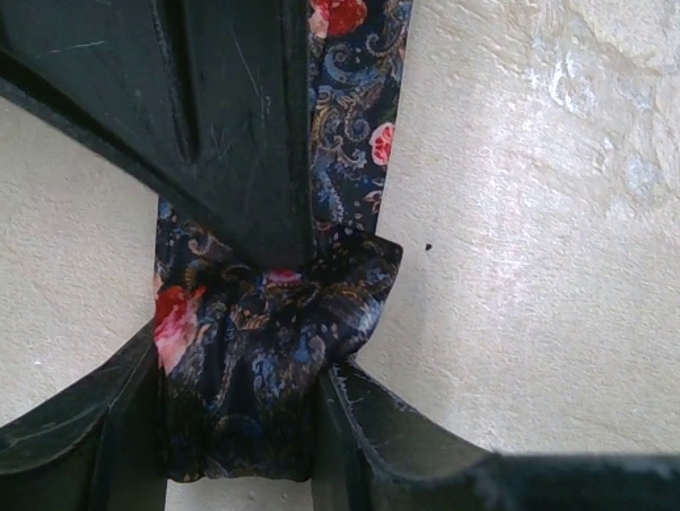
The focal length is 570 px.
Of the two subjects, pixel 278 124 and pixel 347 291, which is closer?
pixel 278 124

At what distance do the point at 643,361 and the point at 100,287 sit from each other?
0.154m

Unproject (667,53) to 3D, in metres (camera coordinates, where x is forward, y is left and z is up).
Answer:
(0.169, -0.092, 0.057)

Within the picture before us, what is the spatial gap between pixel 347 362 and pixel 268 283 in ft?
0.092

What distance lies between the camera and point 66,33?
89 mm

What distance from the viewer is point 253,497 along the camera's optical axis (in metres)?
0.160

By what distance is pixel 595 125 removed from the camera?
6.61 inches

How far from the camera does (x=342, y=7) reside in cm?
15.1

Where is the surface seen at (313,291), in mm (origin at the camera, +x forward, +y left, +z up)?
(131, 6, -8)

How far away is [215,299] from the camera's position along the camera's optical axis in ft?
0.413

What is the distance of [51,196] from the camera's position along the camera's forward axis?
15.6 centimetres

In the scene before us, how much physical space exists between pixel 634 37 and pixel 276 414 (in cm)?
14.4

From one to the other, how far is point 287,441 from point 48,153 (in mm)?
107

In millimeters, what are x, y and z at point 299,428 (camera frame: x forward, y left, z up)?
(123, 9, -37)

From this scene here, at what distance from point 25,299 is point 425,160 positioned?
0.122 m

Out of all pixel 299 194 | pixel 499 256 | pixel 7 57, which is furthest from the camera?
pixel 499 256

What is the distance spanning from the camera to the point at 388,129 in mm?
155

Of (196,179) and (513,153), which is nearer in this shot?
(196,179)

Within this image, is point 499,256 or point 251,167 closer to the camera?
point 251,167

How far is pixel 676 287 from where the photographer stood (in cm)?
16.9

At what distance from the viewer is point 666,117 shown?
0.169m

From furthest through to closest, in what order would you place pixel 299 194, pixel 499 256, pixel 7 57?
pixel 499 256
pixel 299 194
pixel 7 57
